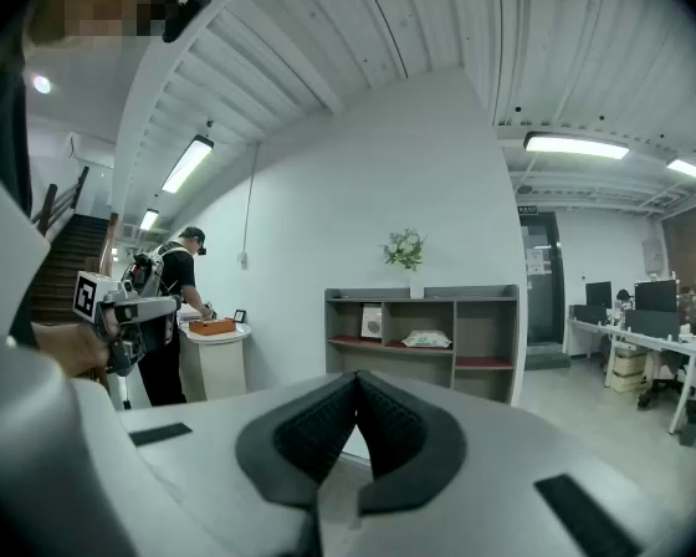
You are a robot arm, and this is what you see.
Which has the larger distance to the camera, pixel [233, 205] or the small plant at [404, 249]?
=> Pixel [233, 205].
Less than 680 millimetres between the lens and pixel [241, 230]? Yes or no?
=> No.
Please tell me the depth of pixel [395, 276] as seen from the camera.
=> 94.6 centimetres.
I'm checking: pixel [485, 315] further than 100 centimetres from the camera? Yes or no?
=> No.
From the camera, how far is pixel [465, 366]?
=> 65.5 centimetres.
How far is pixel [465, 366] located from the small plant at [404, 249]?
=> 55.8 centimetres.
